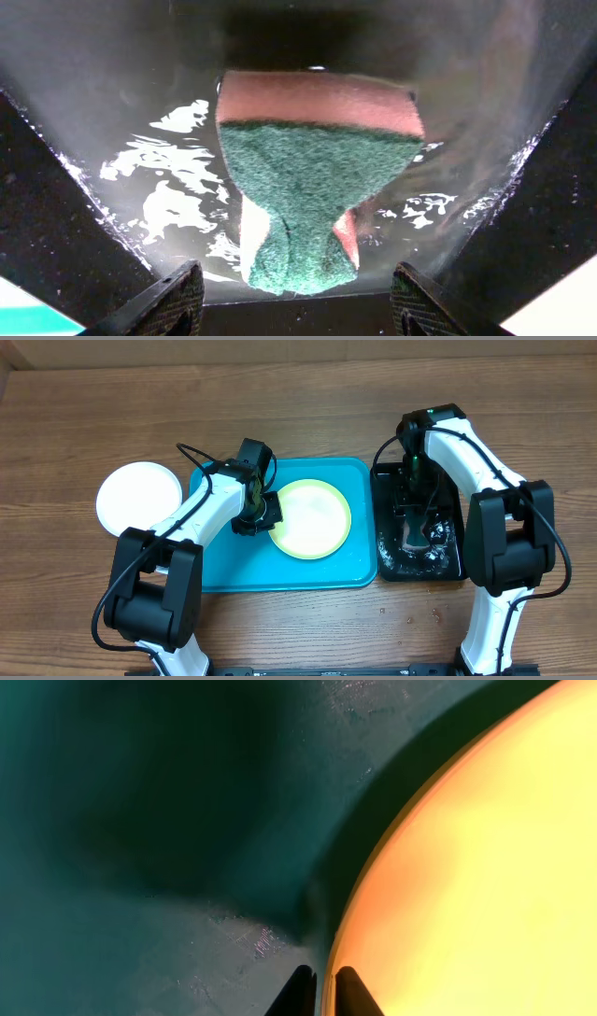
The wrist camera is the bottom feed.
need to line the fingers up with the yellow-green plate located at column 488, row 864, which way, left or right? right
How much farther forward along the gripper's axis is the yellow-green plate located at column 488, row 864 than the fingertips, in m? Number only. 0.023
